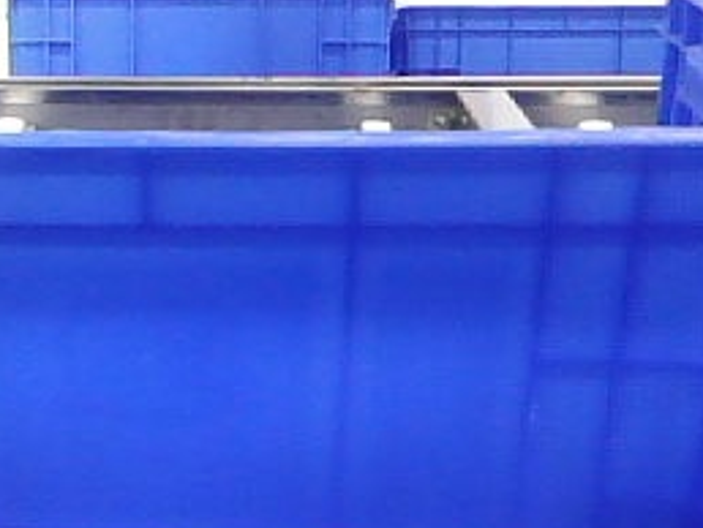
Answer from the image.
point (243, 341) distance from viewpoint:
18.5 inches
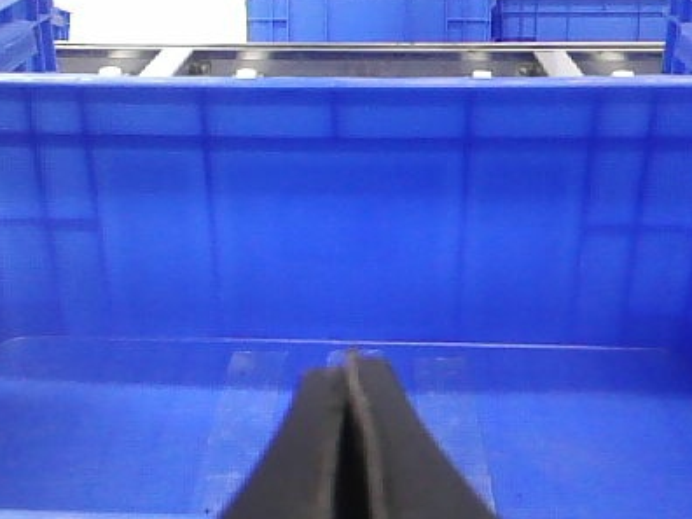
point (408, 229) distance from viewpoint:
18.7 inches
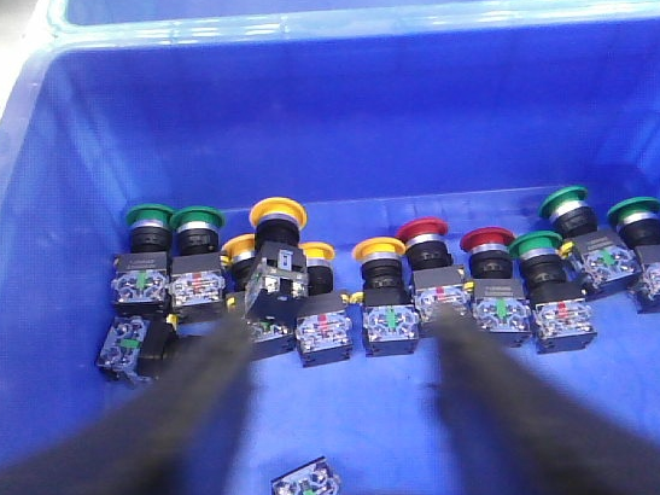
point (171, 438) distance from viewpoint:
2.8 inches
